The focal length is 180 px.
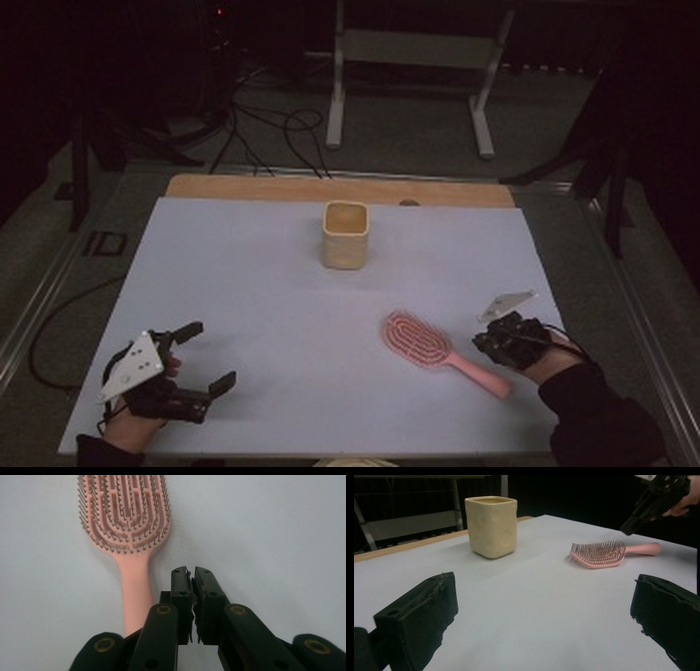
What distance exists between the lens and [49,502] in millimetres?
150

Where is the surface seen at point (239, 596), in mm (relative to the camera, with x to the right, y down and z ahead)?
(60, 21, 159)

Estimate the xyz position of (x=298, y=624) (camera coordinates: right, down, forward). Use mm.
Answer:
(115, 48, 161)

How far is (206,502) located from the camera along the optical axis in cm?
17.0

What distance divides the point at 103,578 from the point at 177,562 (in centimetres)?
6.4

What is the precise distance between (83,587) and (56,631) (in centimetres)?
3.8

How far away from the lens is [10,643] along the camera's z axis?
0.13 metres

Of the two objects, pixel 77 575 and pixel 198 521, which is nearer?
pixel 77 575

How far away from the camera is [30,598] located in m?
0.14

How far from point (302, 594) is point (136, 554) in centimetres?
15.8

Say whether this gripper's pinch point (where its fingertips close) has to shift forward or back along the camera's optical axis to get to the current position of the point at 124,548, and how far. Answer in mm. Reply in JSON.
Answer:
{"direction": "forward", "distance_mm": 23}

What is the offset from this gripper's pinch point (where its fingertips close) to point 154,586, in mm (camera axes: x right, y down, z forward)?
(-24, 5, 38)

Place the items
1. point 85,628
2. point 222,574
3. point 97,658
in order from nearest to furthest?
point 97,658, point 85,628, point 222,574

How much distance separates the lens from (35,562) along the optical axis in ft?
0.46

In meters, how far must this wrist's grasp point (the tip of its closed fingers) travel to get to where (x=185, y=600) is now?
0.04

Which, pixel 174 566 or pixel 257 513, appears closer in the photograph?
pixel 174 566

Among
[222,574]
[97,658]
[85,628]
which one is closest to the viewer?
[97,658]

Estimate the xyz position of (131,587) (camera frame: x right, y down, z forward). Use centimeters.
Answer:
(-2.9, 1.1, 12.7)

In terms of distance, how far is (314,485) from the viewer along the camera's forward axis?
0.19 metres

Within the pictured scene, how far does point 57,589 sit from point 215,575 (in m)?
0.13

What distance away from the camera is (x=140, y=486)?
6.04 inches

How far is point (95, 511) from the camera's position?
0.472 ft

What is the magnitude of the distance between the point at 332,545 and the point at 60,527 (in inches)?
10.25

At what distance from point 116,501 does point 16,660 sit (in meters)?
0.14

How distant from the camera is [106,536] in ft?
0.45

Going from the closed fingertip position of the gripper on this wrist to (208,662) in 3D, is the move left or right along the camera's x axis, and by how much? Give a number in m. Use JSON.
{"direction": "right", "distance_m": 0.021}

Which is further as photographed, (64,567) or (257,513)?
(257,513)
